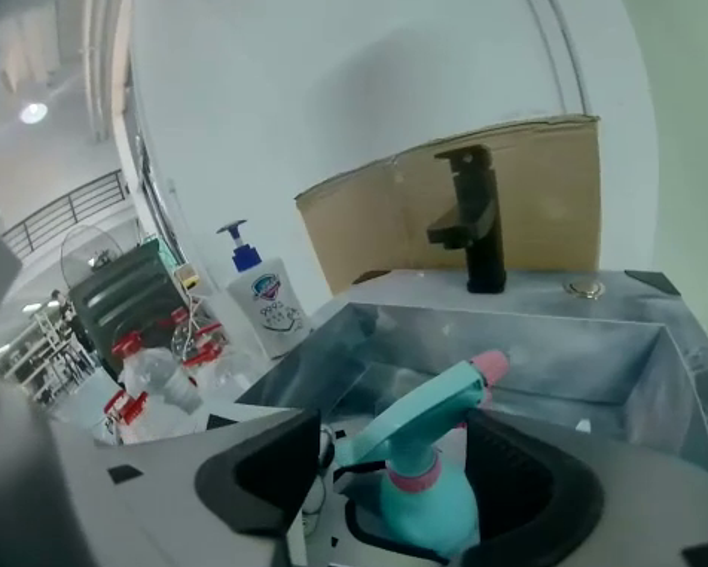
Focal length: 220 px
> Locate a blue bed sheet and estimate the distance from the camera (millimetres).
I can't answer that: there isn't a blue bed sheet in the photo.
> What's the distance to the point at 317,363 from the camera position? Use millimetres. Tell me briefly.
About 329 mm.
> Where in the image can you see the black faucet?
475,222
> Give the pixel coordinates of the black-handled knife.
I'd need a view that shows the black-handled knife, and this one doesn't.
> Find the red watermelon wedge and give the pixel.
I don't see a red watermelon wedge.
